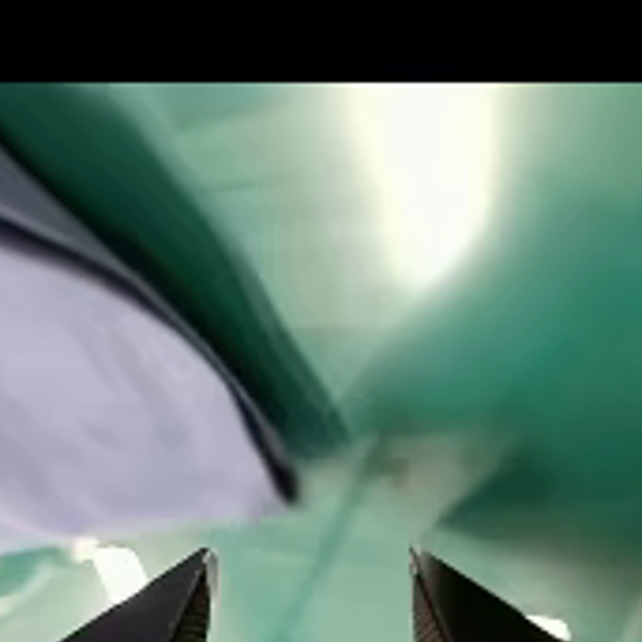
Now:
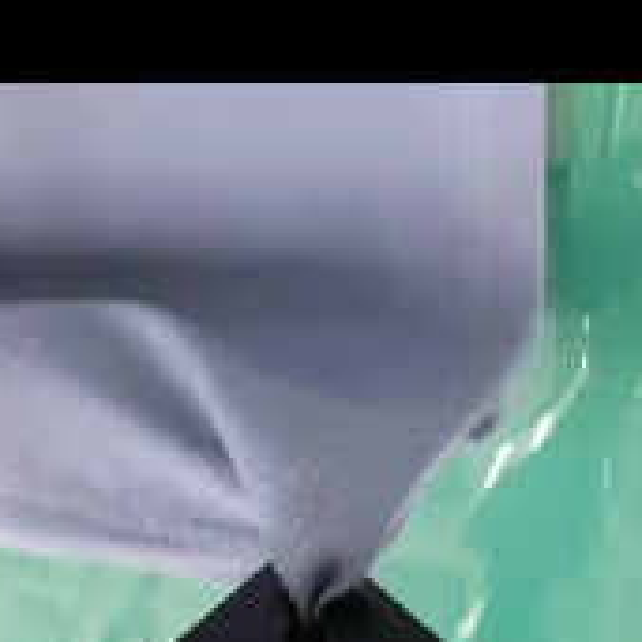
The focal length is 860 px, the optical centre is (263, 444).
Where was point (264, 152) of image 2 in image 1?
[100, 343]
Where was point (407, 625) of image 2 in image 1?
on the gripper
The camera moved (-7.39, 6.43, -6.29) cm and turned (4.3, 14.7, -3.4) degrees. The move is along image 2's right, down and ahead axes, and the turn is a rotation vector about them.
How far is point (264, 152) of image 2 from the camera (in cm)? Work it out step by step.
Match in image 1: (100, 343)
Lens distortion: small
With the camera's turn undone = (100, 343) rotated by (-4.3, -14.7, 3.4) degrees = (-139, 385)
Disparity in x = -139 - 264 = -403 px
Pixels from centre = -139 - 263 = -402 px
Depth = (focal length * move right - pixels from centre * move ahead) / disparity = (860 * (-7.39) - (-402) * (-6.29)) / (-403) = (-6355.4 - 2528.58) / (-403) = -8883.98 / (-403) = 22.0 cm
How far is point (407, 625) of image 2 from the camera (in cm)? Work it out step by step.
Match in image 1: it moves with the camera, so can't triangulate
Depth ~ 13.3 cm
